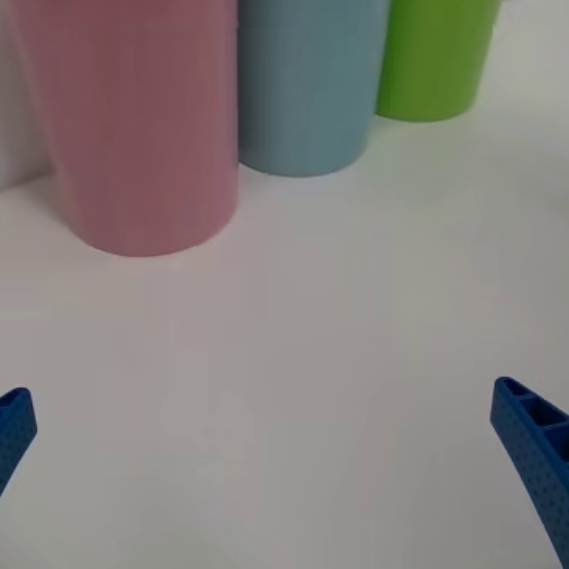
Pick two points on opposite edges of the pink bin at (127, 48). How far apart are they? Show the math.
Real size ~ 14.6 cm
Edges: (30, 81), (236, 81)
Apparent size = 236 - 30 = 206 px
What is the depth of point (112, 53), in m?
0.376
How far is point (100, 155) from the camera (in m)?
0.430
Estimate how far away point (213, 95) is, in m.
0.432
